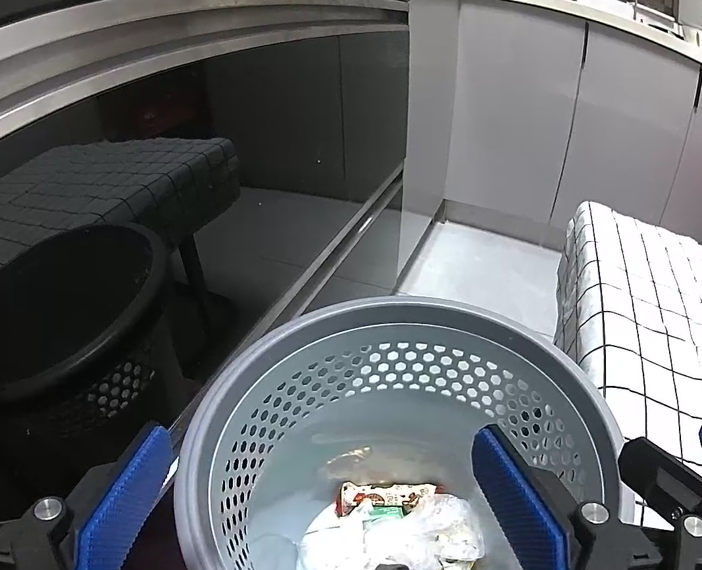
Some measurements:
I'm wondering how far the surface at (356, 18) is from the surface at (54, 67). [millimeters] Just the number.
362
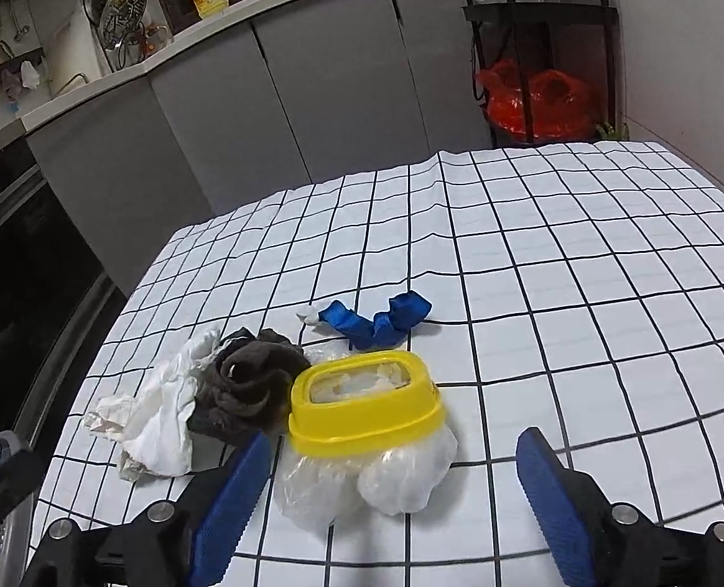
I'm wondering how far the surface at (298, 269) is from the surface at (74, 242). [millimeters] Just the number.
624
